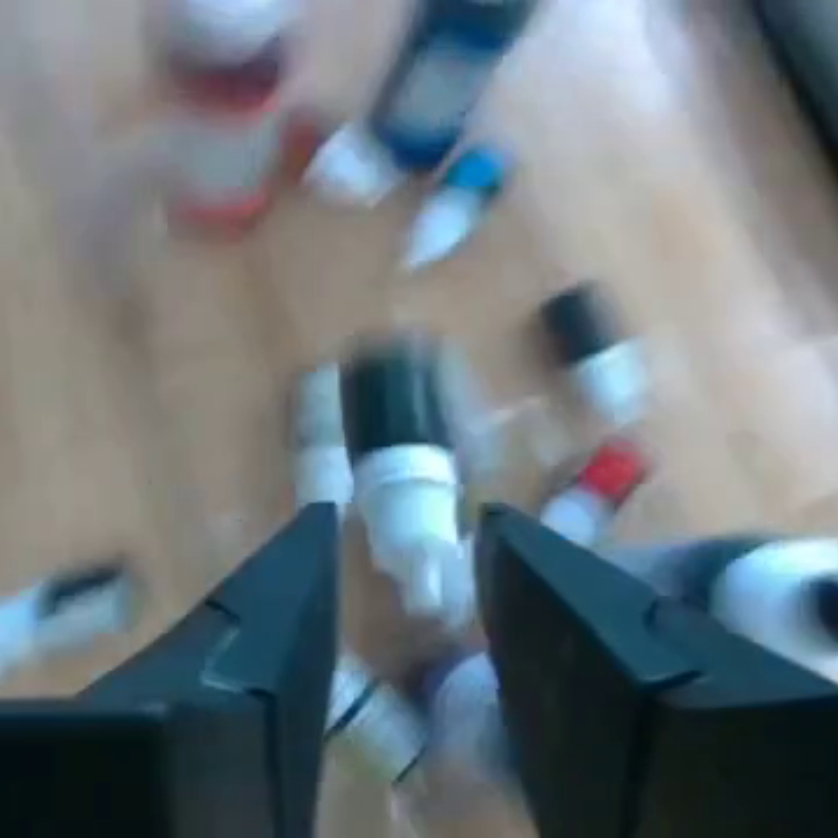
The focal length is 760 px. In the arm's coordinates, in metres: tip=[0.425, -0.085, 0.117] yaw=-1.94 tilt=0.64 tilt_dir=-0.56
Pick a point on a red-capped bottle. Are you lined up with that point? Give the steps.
Red-capped bottle: pixel (226, 38)
Going straight down, the gripper lands at: (325, 591)
Error right in the image: about -0.035 m
Error up in the image: about 0.119 m
Image right, in the arm's axes = (cos(yaw), sin(yaw)) = (cos(-1.94), sin(-1.94)) = (-0.361, -0.933)
Image up, in the arm's axes = (-sin(yaw), cos(yaw)) = (0.933, -0.361)
Move = error right * image right + error up * image up = -0.035 * (-0.361, -0.933) + 0.119 * (0.933, -0.361) = (0.124, -0.010) m
Goal = tip + move = (0.425, -0.085) + (0.124, -0.010) = (0.549, -0.095) m
Distance to move = sqrt(0.124^2 + (-0.010)^2) = 0.124 m
Lined up (within 0.02 m)? 0.124 >= 0.02, so no
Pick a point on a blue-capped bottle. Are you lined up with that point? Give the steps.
Blue-capped bottle: pixel (413, 108)
Going straight down, the gripper lands at: (325, 591)
Error right in the image: about 0.022 m
Error up in the image: about 0.149 m
Image right, in the arm's axes = (cos(yaw), sin(yaw)) = (cos(-1.94), sin(-1.94)) = (-0.361, -0.933)
Image up, in the arm's axes = (-sin(yaw), cos(yaw)) = (0.933, -0.361)
Move = error right * image right + error up * image up = 0.022 * (-0.361, -0.933) + 0.149 * (0.933, -0.361) = (0.131, -0.074) m
Goal = tip + move = (0.425, -0.085) + (0.131, -0.074) = (0.556, -0.159) m
Distance to move = sqrt(0.131^2 + (-0.074)^2) = 0.150 m
Lined up (within 0.02 m)? 0.150 >= 0.02, so no
